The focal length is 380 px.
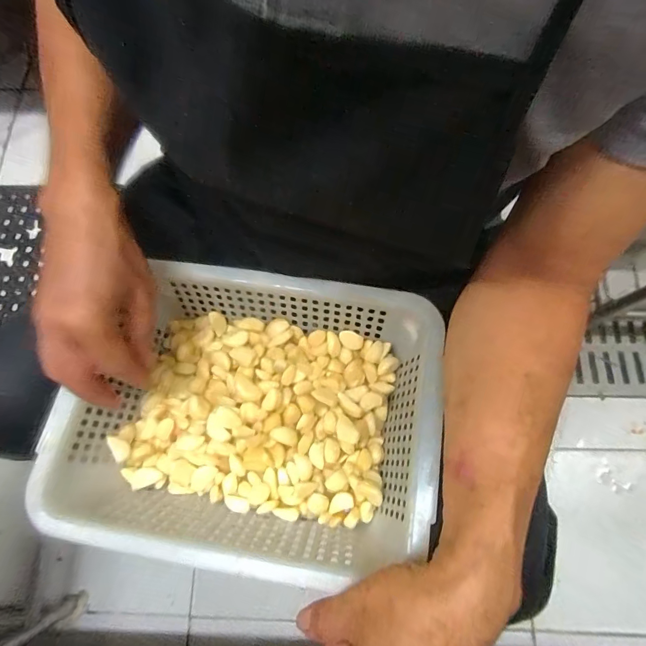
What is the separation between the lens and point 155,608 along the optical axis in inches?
27.00

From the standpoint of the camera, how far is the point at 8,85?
1.000 meters

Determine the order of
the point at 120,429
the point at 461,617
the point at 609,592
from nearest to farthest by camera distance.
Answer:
the point at 461,617, the point at 120,429, the point at 609,592

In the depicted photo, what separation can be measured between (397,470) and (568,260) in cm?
21.3

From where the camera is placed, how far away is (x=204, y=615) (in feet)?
2.271

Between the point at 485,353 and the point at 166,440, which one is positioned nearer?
the point at 485,353

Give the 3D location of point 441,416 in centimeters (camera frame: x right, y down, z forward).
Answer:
(9.4, 7.4, 30.5)

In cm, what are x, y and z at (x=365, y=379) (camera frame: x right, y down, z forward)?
(4.4, 5.8, 39.2)

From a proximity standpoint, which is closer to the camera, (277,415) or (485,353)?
(485,353)

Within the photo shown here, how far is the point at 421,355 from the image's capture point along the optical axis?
337 mm

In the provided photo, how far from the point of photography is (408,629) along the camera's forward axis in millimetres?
211

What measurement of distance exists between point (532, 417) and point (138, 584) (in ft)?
2.582

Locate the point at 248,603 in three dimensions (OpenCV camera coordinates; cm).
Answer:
(-13.8, 52.3, 71.7)

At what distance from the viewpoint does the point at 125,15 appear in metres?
0.192

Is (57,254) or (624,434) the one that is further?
(624,434)

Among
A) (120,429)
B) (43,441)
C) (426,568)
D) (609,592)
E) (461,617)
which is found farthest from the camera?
(609,592)

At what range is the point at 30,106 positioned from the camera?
3.440ft

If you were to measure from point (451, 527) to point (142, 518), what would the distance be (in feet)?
0.802

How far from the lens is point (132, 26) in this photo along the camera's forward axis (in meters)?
0.196

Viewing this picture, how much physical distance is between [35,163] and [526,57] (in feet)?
4.218

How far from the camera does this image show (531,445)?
9.86 inches

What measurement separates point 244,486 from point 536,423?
10.07 inches

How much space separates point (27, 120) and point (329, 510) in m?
1.280
